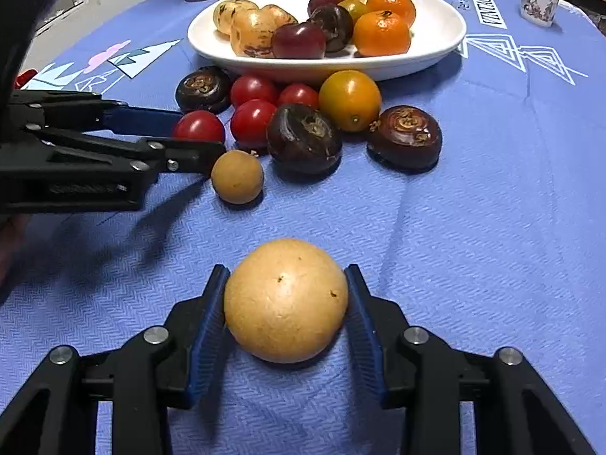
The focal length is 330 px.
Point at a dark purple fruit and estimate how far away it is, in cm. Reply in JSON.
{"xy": [303, 139], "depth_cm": 16.1}
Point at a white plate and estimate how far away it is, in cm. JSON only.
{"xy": [438, 29], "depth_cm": 25.5}
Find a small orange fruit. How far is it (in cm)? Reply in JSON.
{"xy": [394, 0], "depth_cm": 23.9}
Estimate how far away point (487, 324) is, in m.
0.11
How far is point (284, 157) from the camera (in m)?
0.16
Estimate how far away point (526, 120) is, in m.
0.18
